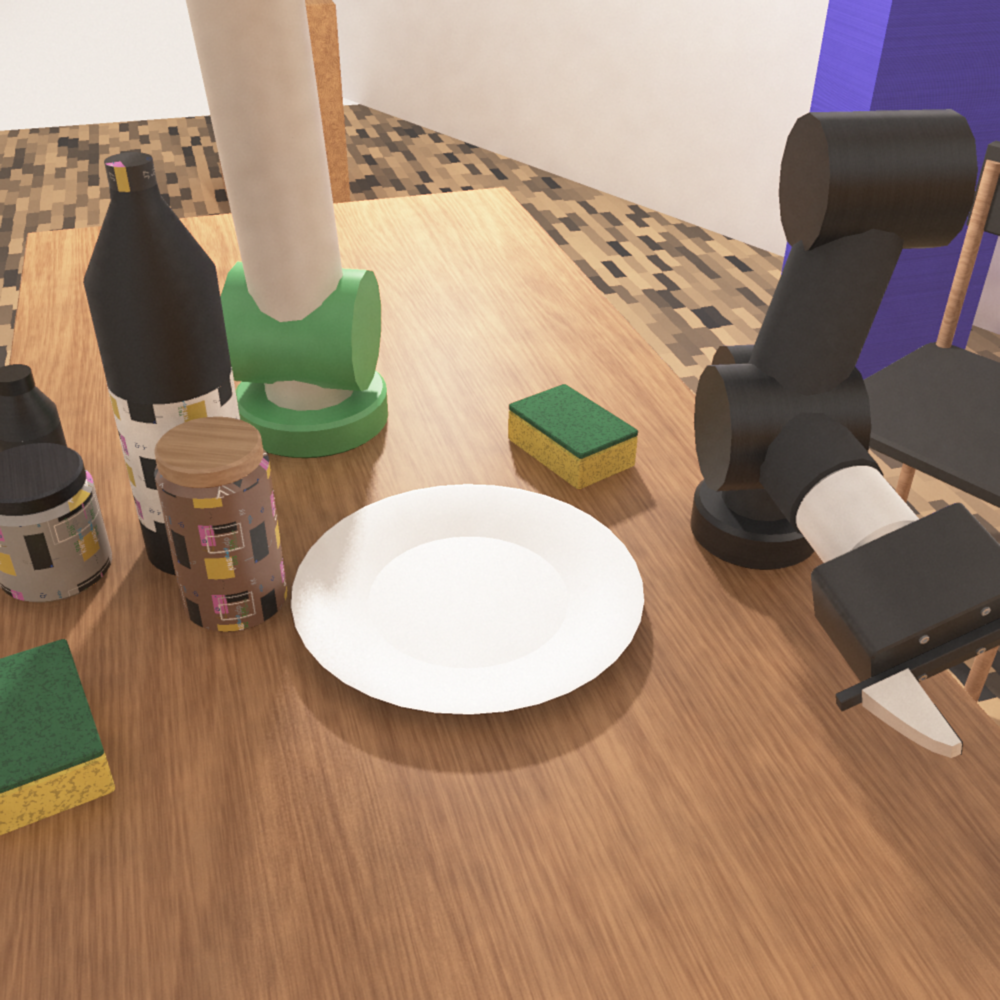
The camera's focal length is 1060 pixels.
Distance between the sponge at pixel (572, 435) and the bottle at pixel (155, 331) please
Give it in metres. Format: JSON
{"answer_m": 0.372}
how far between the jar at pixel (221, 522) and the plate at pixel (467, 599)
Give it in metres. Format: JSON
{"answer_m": 0.195}
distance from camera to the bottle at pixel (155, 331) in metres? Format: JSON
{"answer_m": 0.704}
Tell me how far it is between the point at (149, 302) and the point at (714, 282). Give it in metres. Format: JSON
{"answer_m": 2.945}
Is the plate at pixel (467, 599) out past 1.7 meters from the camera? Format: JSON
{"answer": false}
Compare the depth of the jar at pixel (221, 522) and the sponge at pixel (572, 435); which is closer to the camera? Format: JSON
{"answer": "jar"}
